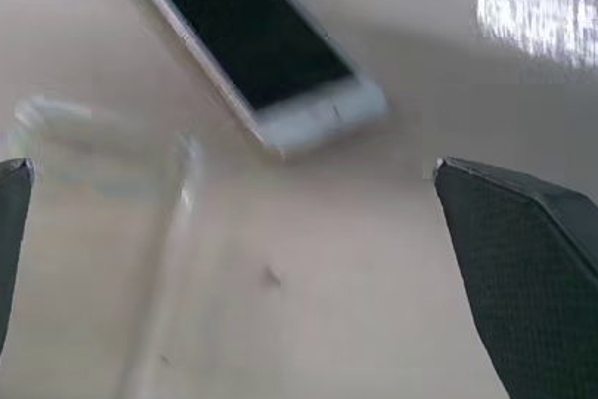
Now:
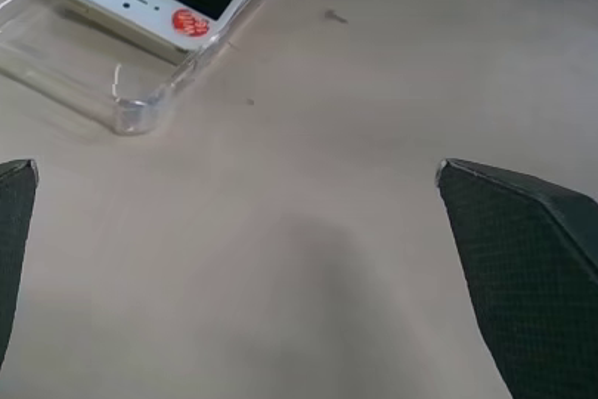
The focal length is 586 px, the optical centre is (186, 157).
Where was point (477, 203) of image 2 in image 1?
on the gripper
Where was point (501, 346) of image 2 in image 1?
on the gripper
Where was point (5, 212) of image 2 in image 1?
on the gripper
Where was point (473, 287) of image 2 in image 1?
on the gripper
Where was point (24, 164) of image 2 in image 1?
on the gripper
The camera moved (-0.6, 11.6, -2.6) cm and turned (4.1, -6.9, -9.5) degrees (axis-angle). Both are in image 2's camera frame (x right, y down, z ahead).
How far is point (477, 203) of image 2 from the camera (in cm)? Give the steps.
In image 1: it moves with the camera, so can't triangulate
Depth by eye ≈ 8.9 cm
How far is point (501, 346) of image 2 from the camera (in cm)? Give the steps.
In image 1: it moves with the camera, so can't triangulate
Depth by eye ≈ 8.1 cm
